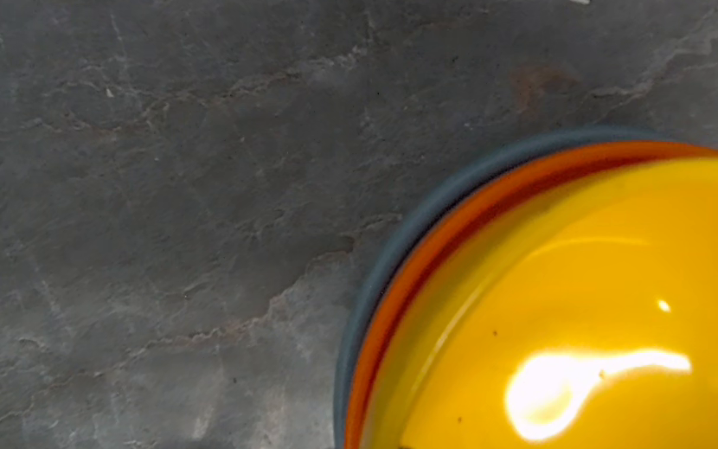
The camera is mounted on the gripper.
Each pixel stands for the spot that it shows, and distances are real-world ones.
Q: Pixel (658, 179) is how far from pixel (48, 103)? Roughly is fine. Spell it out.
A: Sixteen centimetres
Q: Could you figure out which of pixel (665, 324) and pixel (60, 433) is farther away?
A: Pixel (60, 433)
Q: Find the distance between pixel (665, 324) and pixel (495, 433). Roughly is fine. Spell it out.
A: Four centimetres
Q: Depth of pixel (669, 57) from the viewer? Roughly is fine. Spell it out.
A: Sixteen centimetres
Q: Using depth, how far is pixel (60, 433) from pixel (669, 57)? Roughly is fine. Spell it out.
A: Twenty centimetres
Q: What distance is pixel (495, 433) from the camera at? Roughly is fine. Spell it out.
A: Fourteen centimetres
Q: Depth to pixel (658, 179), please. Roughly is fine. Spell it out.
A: Nine centimetres
